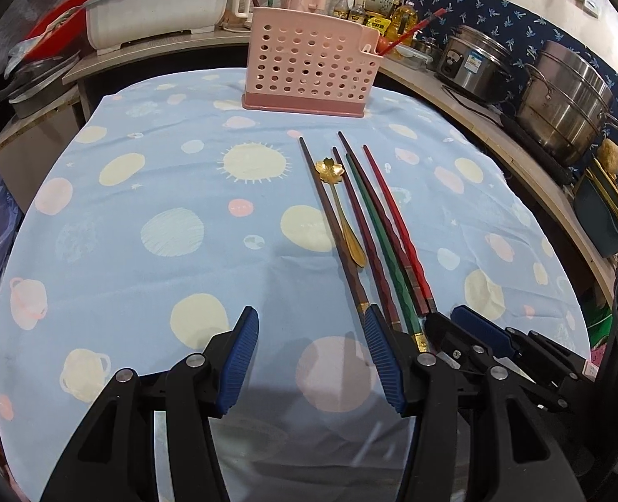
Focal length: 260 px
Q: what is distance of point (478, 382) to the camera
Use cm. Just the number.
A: 6.8
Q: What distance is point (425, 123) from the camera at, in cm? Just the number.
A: 39.7
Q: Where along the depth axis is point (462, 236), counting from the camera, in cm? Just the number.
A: 22.6
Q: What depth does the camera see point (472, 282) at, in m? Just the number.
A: 0.193
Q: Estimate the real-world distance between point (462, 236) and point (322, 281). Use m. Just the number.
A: 0.160
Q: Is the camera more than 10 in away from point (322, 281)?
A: no
